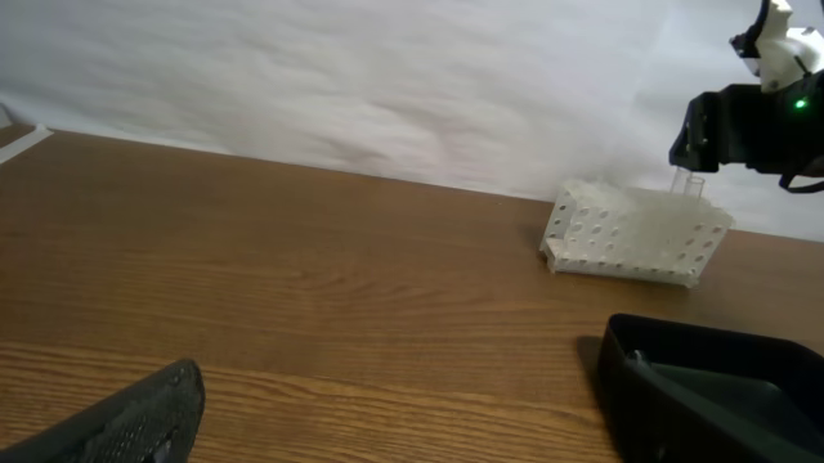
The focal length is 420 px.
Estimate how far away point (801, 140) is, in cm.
30.0
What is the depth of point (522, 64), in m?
0.554
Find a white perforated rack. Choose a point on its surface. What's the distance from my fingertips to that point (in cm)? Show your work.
Where the fingertips would meet: at (404, 386), depth: about 9.6 cm
White perforated rack: at (636, 233), depth: about 45.8 cm
Forward = object depth - fingertip depth = 45.8 - 9.6 = 36.2 cm
Right of the fingertips: about 25.8 cm
Down from the fingertips: about -3.5 cm
Distance = sqrt(forward^2 + right^2 + down^2) = sqrt(36.2^2 + 25.8^2 + (-3.5)^2) = 44.6 cm
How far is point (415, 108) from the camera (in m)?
0.588
